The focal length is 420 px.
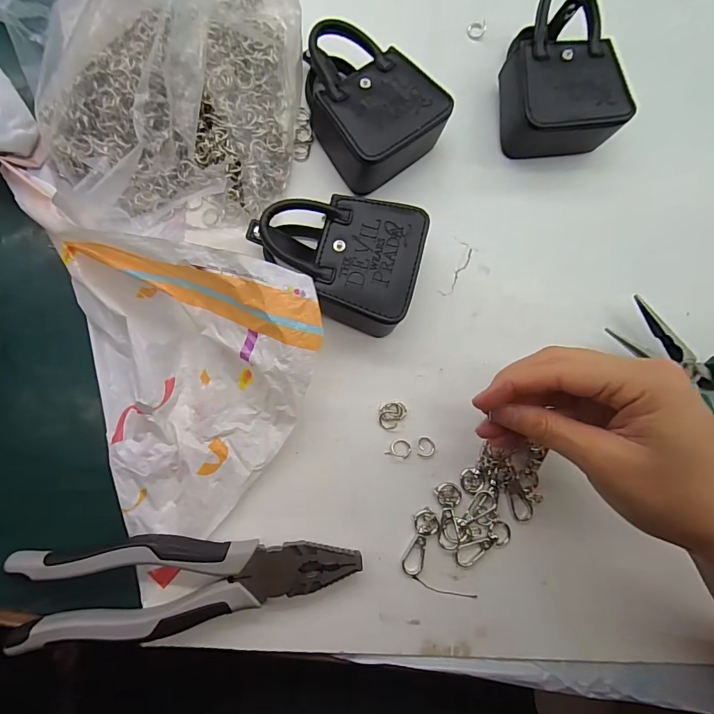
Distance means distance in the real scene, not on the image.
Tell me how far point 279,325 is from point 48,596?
215 millimetres

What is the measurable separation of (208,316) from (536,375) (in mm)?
183

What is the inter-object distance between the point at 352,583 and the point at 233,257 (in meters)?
0.206

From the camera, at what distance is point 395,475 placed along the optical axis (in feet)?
0.877

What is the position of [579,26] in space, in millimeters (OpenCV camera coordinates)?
(149, -223, 312)

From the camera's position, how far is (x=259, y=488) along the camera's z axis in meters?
0.251

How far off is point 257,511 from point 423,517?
105 mm

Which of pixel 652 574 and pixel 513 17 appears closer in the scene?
pixel 652 574

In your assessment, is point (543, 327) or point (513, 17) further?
point (513, 17)

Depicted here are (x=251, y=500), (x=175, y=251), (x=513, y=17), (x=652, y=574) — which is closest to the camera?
(x=175, y=251)

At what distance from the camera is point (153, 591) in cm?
23.0

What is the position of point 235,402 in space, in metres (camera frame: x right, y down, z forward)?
(-0.077, 0.029, 0.253)

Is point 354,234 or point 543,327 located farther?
point 543,327

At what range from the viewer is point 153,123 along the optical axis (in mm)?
266

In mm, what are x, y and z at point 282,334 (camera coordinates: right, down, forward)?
(-42, -12, 229)

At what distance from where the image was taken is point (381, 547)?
25.8cm

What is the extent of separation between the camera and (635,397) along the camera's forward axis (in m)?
0.198

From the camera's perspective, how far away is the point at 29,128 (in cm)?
25.7

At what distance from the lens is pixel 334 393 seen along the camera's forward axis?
270 mm

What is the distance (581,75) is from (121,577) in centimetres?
43.2

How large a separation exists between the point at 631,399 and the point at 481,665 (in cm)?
18.1

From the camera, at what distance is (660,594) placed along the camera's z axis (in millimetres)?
275

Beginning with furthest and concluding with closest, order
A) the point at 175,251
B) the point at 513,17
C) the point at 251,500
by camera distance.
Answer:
1. the point at 513,17
2. the point at 251,500
3. the point at 175,251
